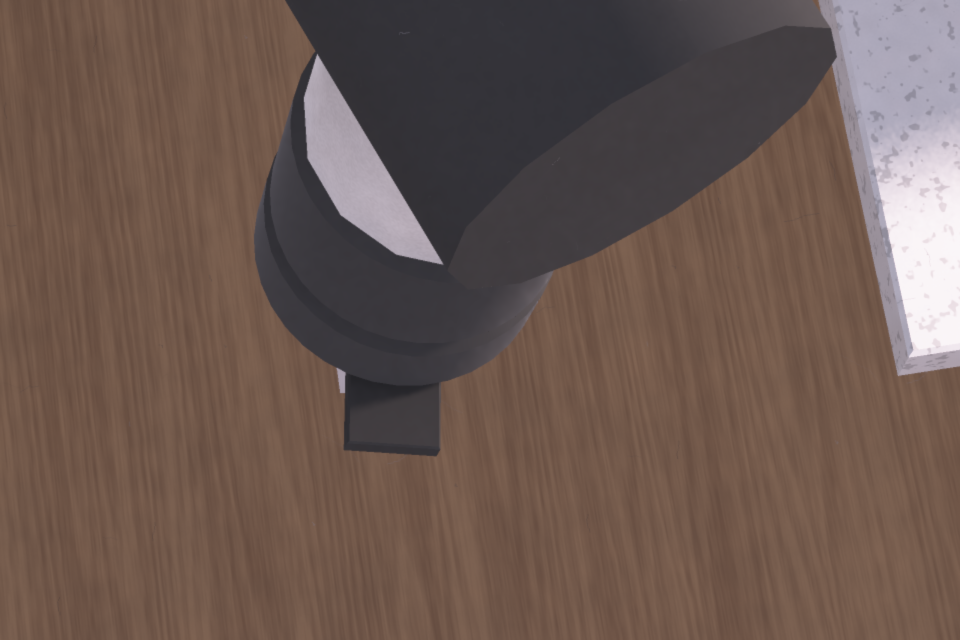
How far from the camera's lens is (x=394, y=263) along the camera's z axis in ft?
1.694

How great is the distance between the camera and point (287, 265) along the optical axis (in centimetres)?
55.6

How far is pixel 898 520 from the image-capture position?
1720mm

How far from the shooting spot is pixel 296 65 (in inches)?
71.77

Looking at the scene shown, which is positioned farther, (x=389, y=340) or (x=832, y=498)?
(x=832, y=498)

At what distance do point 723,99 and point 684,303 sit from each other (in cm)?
132.6

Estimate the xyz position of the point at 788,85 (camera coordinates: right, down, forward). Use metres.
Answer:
(0.058, -0.044, 0.459)

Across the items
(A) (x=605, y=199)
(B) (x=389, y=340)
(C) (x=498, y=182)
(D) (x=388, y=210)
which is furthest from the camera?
(B) (x=389, y=340)

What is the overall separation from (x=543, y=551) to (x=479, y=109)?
1.310 m

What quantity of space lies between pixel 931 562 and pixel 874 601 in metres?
0.049

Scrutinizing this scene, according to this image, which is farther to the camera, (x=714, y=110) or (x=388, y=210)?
(x=388, y=210)

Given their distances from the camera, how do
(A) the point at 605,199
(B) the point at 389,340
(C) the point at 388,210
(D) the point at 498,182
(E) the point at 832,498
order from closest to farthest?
(D) the point at 498,182 < (A) the point at 605,199 < (C) the point at 388,210 < (B) the point at 389,340 < (E) the point at 832,498

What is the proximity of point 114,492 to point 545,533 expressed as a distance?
0.307m

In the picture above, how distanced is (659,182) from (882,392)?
1302 millimetres

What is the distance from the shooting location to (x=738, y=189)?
179.1cm

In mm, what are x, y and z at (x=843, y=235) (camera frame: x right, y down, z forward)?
(264, -61, 1780)

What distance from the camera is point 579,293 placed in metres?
1.770

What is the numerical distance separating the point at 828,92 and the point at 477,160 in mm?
1416

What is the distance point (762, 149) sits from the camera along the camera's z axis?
5.902 ft

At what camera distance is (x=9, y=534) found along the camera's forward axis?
1726mm

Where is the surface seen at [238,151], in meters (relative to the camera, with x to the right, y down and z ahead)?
(-0.178, -0.124, 1.804)

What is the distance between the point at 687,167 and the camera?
18.58 inches
